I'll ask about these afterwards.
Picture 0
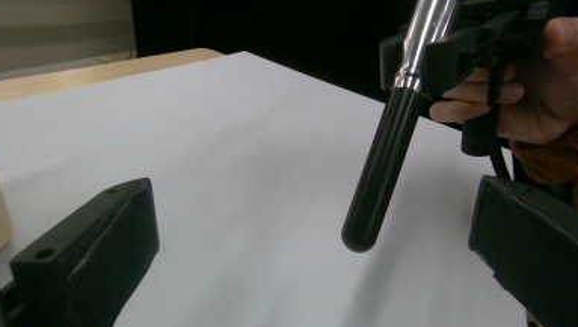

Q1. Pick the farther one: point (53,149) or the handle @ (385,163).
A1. point (53,149)

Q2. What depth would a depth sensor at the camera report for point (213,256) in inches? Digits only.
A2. 8.8

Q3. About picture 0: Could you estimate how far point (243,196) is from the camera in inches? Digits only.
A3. 11.3

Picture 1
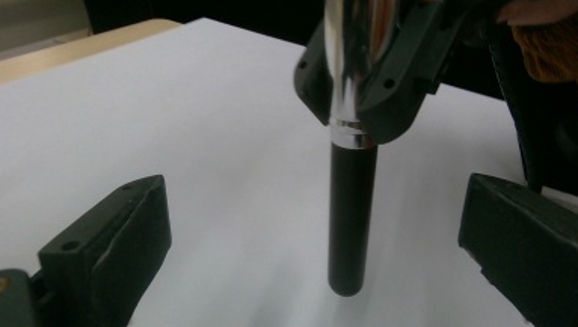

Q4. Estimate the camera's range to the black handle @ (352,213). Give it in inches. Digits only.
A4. 4.7

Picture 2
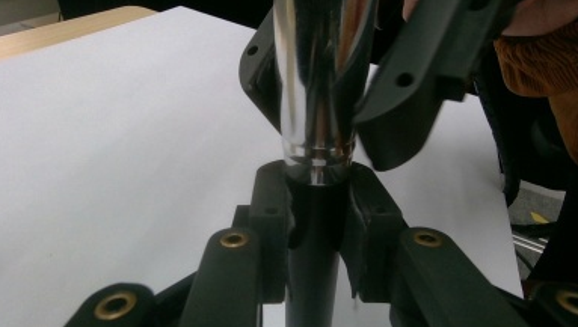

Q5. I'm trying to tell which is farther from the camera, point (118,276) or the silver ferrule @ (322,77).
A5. point (118,276)

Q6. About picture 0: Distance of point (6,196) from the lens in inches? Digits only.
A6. 9.0

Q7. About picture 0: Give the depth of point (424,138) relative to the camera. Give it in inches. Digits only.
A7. 18.9

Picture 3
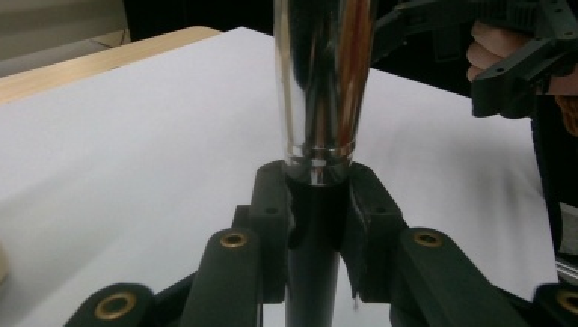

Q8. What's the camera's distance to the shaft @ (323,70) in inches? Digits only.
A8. 2.6

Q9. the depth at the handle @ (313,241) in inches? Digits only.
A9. 3.6

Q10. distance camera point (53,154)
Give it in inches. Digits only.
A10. 10.7

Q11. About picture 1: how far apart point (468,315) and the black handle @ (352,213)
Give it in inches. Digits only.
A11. 5.3

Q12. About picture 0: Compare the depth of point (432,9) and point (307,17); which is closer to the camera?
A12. point (432,9)

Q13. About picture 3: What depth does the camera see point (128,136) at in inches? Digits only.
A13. 12.1

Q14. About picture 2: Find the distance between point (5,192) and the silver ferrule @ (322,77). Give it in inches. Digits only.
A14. 9.4

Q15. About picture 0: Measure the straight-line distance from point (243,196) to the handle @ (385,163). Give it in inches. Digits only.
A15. 6.4

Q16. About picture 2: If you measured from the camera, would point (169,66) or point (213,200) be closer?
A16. point (213,200)

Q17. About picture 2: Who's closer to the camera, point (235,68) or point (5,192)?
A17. point (5,192)

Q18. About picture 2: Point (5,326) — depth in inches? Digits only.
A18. 5.9

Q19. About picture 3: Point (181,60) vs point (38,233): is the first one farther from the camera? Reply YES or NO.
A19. YES

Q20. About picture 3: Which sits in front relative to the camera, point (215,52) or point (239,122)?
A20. point (239,122)

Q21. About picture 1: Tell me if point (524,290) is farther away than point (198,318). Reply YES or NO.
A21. NO

